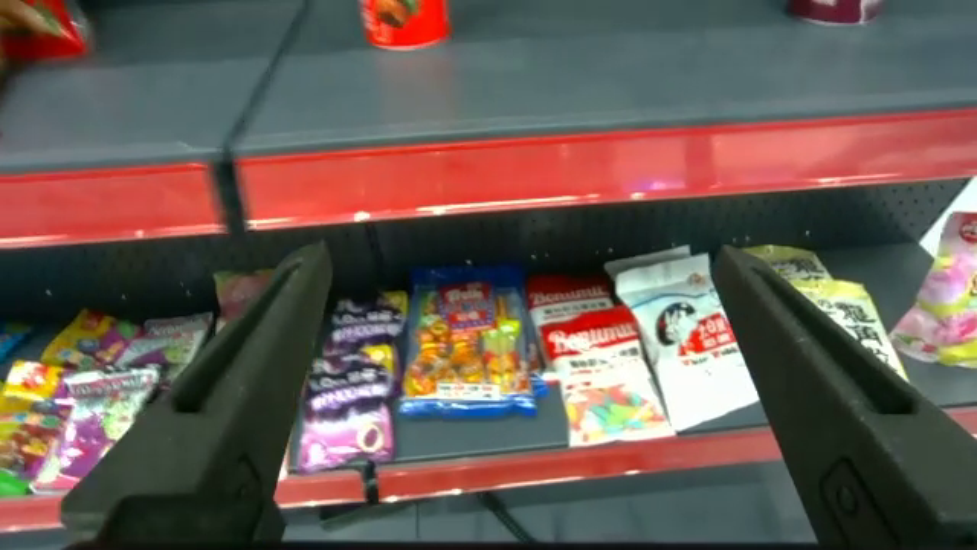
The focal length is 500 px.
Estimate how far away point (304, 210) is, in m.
0.281
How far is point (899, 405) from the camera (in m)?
0.080
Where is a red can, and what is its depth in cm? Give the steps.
Pixel: (405, 23)
Opposite edges: (365, 25), (448, 25)
Size in pixels = 448 − 365 = 83 px
Actual size ≈ 6.1 cm
Depth = focal length × actual size ÷ size in pixels = 500 × 6.1 ÷ 83 = 36.7 cm
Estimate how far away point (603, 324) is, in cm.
63.6
